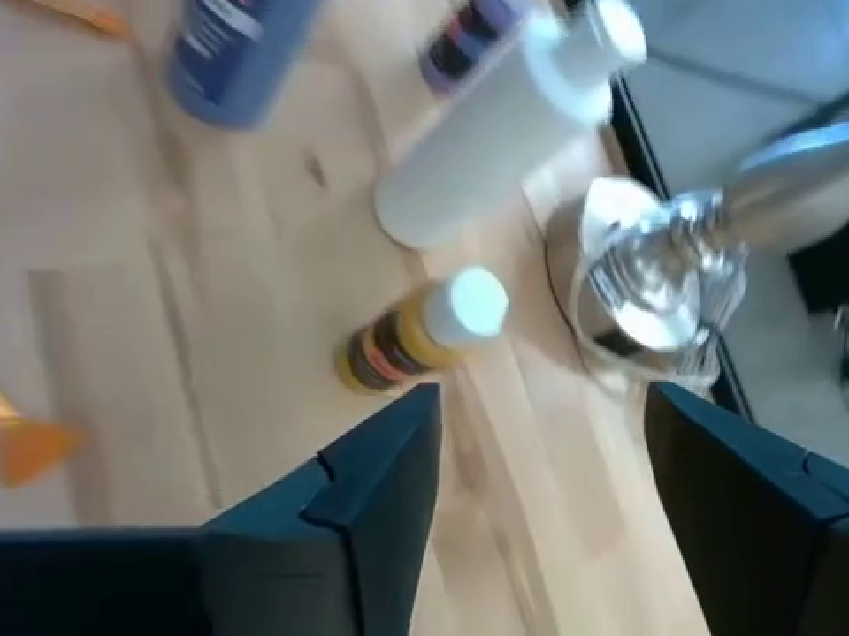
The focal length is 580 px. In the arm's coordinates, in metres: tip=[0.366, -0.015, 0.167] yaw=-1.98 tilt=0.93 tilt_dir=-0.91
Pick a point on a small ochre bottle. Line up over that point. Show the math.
Small ochre bottle: at (414, 338)
Where the gripper would land: (297, 500)
Gap right in the image ~ 0.017 m
Gap up in the image ~ 0.055 m
Image right, in the arm's axes = (cos(yaw), sin(yaw)) = (cos(-1.98), sin(-1.98)) = (-0.398, -0.917)
Image up, in the arm's axes = (-sin(yaw), cos(yaw)) = (0.917, -0.398)
Move = gap right * image right + gap up * image up = 0.017 * (-0.398, -0.917) + 0.055 * (0.917, -0.398) = (0.044, -0.037) m
New position = tip + move = (0.366, -0.015) + (0.044, -0.037) = (0.410, -0.052) m
Distance to move = sqrt(0.044**2 + (-0.037)**2) = 0.057 m
Already lined up (within 0.02 m)? 0.057 >= 0.02, so no
